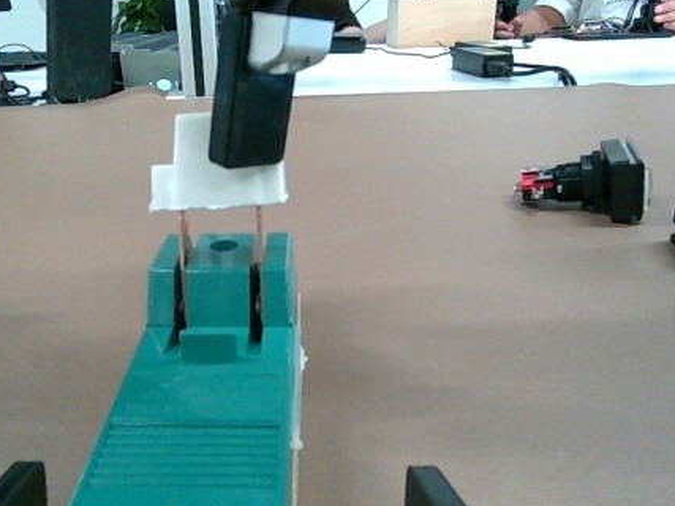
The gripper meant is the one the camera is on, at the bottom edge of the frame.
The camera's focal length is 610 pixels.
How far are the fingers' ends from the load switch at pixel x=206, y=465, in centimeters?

That's about 4.4 centimeters.

